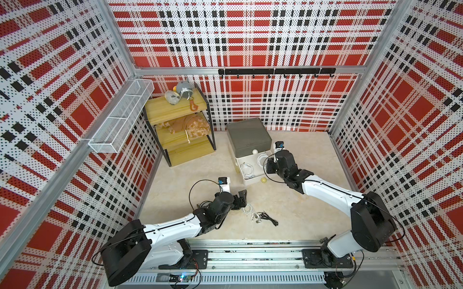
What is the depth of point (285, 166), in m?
0.673
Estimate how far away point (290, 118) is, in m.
1.216
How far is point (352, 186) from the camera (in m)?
1.004
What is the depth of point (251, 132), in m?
0.944
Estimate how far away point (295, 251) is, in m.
0.780
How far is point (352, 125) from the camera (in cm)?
105.7
